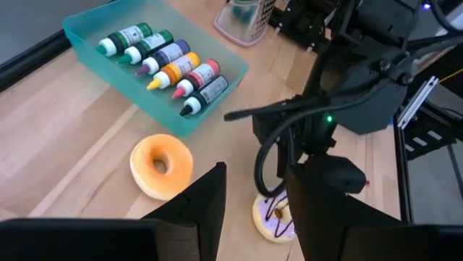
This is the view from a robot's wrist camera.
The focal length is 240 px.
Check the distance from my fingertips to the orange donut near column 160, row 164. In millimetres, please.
262 millimetres
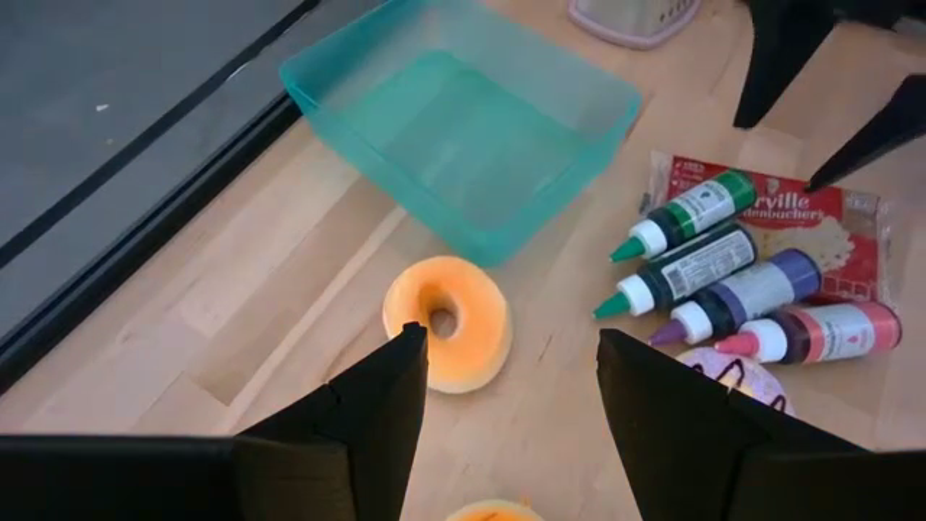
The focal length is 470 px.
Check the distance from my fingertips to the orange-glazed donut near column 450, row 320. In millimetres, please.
226 millimetres
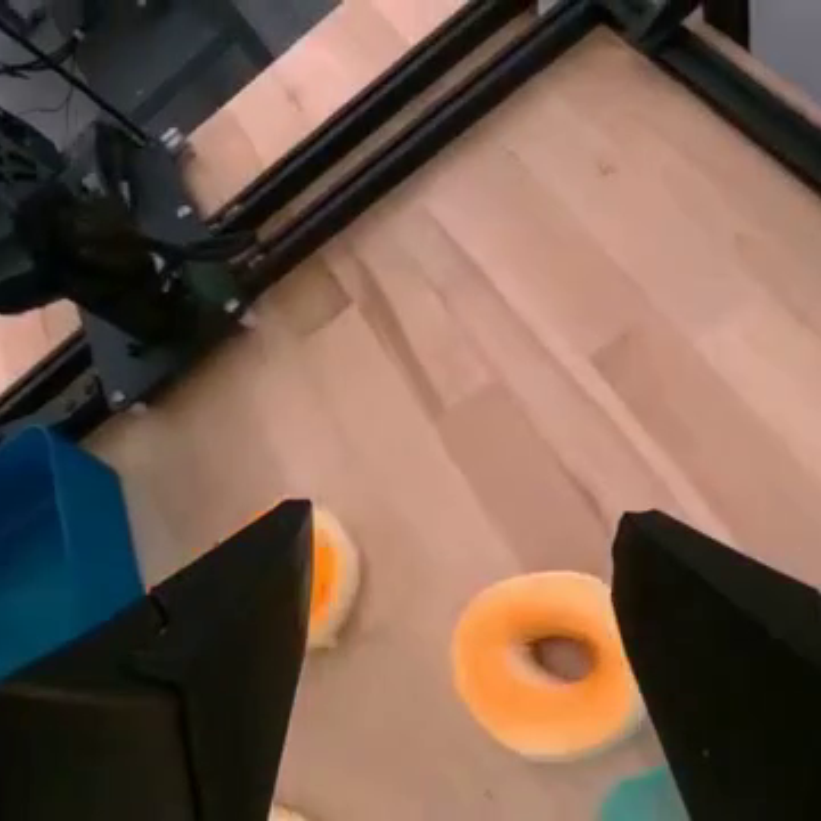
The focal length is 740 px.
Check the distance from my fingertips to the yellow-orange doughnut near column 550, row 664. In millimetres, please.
273 millimetres
